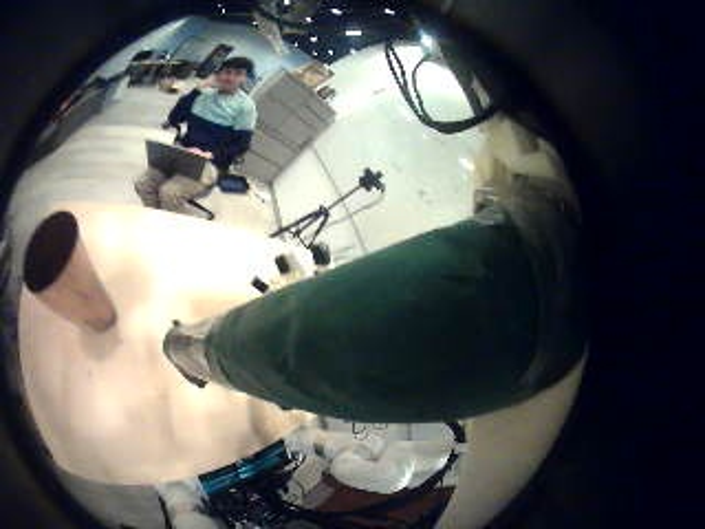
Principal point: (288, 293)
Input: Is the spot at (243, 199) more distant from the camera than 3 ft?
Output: Yes
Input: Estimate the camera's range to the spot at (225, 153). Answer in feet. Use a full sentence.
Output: From the lens, the spot at (225, 153) is about 2.6 ft away.
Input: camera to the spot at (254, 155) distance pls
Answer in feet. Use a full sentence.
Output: The depth at the spot at (254, 155) is 5.4 ft.
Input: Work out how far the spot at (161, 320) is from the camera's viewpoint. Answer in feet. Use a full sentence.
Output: Measured from the camera, the spot at (161, 320) is 1.1 ft away.
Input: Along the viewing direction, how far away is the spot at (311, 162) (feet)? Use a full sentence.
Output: The depth at the spot at (311, 162) is 5.2 ft.
